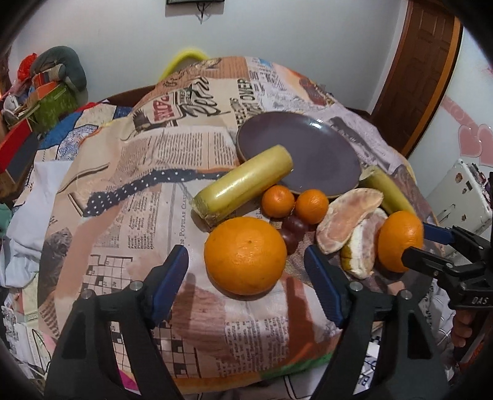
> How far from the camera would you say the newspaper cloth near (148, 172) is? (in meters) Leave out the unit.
0.205
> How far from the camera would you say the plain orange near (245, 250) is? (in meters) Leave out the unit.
0.122
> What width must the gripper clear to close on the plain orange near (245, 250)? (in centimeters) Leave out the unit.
6.0
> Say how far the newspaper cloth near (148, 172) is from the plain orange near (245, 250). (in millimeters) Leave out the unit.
159
